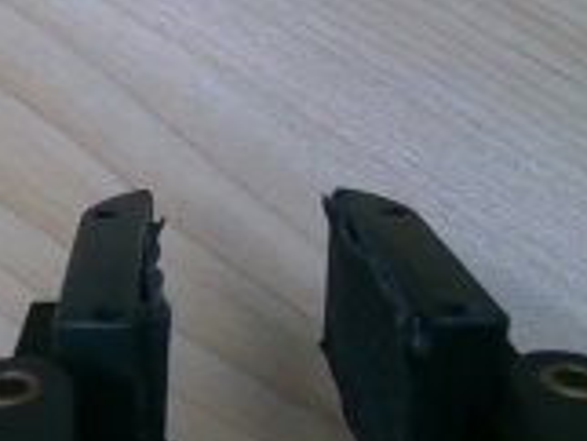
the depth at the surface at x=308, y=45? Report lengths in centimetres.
14.3 cm.
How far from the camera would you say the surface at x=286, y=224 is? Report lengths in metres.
0.134 m.
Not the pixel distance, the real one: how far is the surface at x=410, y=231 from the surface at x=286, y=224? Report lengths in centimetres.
4.7 cm.
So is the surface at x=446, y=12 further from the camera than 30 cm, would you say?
No.
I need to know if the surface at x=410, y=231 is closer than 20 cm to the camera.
Yes.
